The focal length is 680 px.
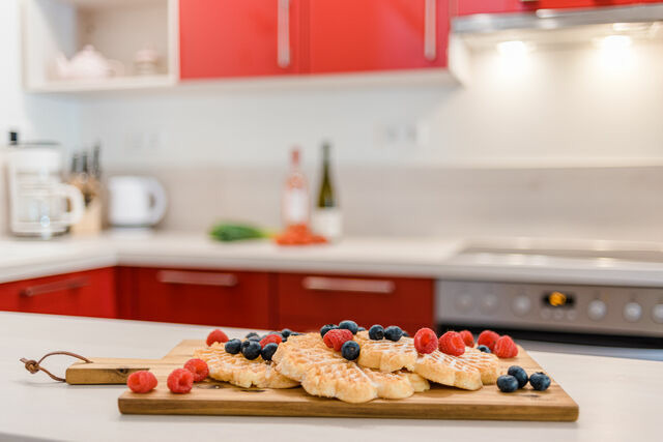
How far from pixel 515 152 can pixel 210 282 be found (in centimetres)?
127

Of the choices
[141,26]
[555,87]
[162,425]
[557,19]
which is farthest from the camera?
[141,26]

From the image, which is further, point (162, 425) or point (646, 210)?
point (646, 210)

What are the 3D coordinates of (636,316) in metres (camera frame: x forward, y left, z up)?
(1.94, -0.87, -0.27)

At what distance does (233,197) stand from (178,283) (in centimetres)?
71

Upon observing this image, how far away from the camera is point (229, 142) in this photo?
301 centimetres

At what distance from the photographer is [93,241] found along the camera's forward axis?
2.57 metres

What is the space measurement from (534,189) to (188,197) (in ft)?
4.94

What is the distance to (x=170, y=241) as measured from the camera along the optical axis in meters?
2.64

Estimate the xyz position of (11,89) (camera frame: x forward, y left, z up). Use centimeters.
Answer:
(280, 132, 55)

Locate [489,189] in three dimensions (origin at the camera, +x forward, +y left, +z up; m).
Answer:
(2.67, -0.62, 0.12)

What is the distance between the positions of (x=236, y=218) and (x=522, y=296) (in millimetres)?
1416

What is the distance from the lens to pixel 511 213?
265 cm

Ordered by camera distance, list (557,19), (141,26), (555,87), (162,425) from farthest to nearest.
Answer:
(141,26), (555,87), (557,19), (162,425)

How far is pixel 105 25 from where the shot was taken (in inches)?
124

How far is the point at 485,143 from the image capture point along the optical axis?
269 centimetres

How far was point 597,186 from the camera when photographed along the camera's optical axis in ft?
8.33

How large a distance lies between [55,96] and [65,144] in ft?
0.73

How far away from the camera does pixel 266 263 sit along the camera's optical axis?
2266 mm

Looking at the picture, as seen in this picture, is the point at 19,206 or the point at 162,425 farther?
the point at 19,206

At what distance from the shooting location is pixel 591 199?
255 cm

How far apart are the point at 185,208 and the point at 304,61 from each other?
971 millimetres

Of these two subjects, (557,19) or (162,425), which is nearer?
(162,425)
